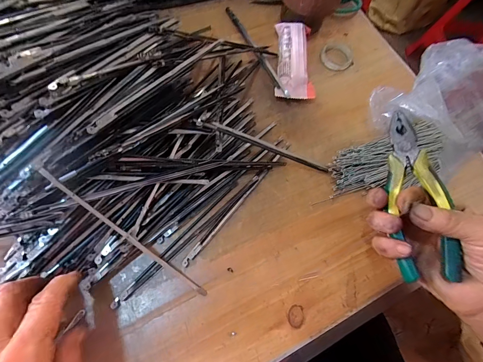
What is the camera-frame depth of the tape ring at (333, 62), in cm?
41.8
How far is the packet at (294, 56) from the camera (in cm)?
38.8
